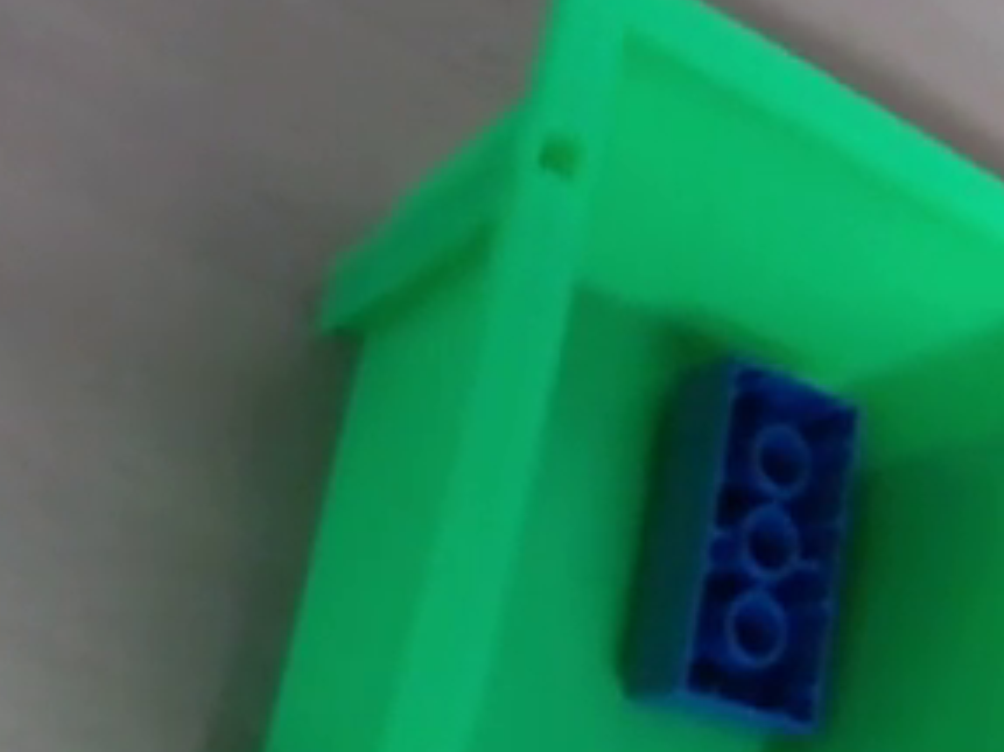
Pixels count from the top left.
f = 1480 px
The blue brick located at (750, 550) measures four centimetres across.
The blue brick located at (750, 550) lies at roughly twenty-seven centimetres from the camera.
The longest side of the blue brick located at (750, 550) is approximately six centimetres.
